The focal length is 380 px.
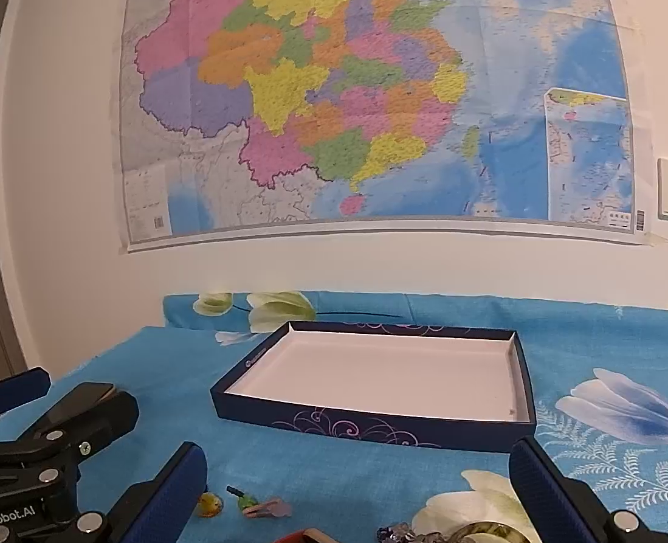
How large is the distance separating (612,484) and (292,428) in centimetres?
27.8

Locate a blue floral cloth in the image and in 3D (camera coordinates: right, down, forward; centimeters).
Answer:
[658, 407], at (33.0, 11.9, 25.2)

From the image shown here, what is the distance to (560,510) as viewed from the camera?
0.061 m

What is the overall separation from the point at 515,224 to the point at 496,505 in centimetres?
37.6

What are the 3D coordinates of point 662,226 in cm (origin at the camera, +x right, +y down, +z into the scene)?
(46.2, -9.3, 38.0)

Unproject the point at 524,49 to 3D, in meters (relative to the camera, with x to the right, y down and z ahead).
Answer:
(0.250, -0.322, 0.402)

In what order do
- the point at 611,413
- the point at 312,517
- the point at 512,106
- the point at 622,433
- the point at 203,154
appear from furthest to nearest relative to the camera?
1. the point at 203,154
2. the point at 512,106
3. the point at 611,413
4. the point at 622,433
5. the point at 312,517

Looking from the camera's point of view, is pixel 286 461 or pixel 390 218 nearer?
pixel 286 461

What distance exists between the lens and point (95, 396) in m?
0.382

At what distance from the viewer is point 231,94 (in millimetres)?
565

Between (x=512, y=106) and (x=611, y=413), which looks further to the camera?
(x=512, y=106)

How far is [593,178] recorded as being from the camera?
0.410 meters

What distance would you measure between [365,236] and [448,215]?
12.3 centimetres

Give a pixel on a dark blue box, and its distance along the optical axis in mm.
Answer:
[372, 428], 284 mm

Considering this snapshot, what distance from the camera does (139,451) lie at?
0.945ft

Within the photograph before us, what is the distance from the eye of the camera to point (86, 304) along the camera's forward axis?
0.836 m

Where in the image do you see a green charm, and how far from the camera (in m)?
(248, 501), 0.219 m

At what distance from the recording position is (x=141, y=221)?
27.33 inches

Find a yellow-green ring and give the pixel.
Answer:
[210, 505]

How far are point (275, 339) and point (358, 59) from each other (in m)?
0.412

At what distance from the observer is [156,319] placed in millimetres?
736
